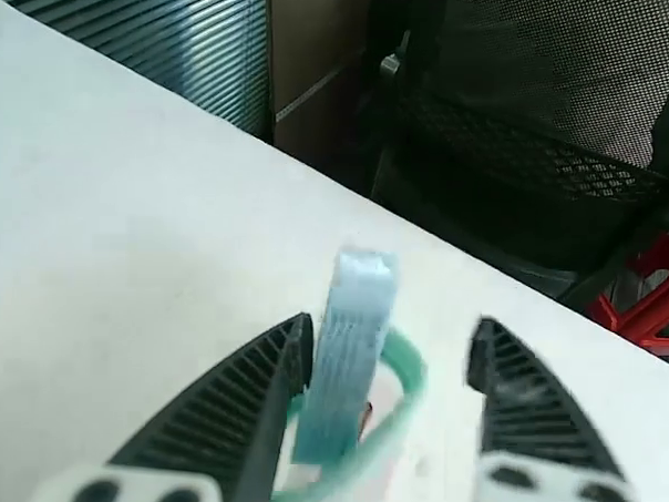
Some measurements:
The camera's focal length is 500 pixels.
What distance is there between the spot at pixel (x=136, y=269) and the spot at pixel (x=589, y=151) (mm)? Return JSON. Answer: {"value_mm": 532}
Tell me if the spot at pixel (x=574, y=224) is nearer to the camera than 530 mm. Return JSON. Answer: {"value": false}
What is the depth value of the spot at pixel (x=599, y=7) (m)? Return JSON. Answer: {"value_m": 0.503}
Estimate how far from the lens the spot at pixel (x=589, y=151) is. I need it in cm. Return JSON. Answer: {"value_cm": 60.7}
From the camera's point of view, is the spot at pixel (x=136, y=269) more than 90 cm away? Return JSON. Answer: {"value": false}
